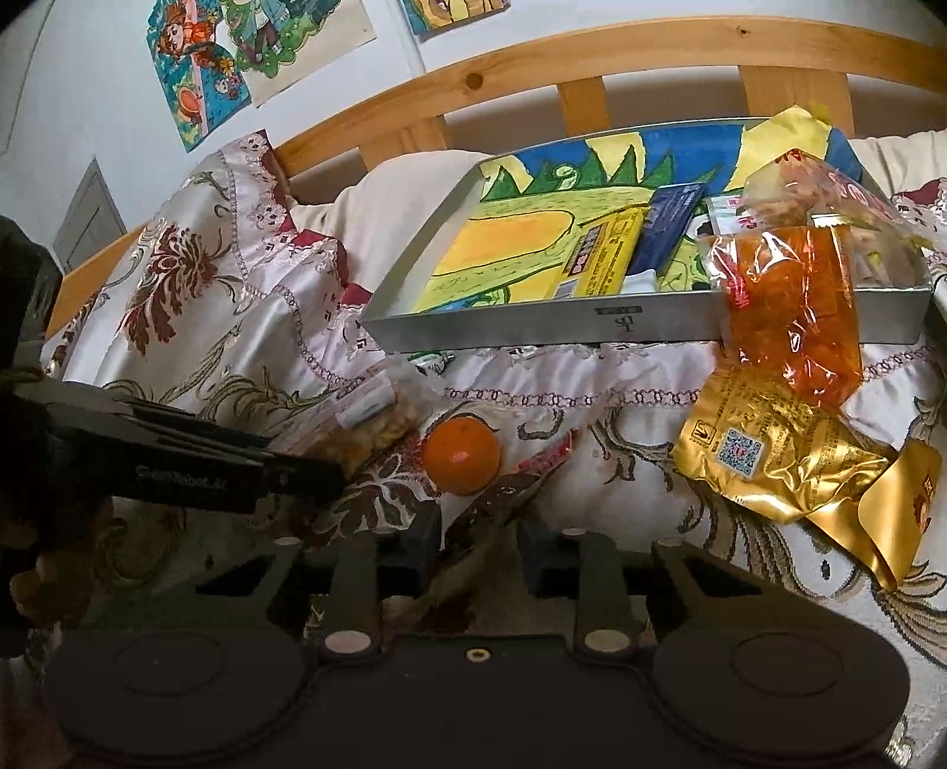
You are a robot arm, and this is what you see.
Prompt: Teleop here, how wide is the tangerine so I can set the jaws? Tell me briefly.
Response: 3.5cm

Prompt: what is distance of the tangerine to the camera
Tell me briefly.
Response: 18.5cm or so.

Prompt: The orange bag or the gold pouch: which one is farther away from the camera? Answer in a sentence.
Response: The more distant is the orange bag.

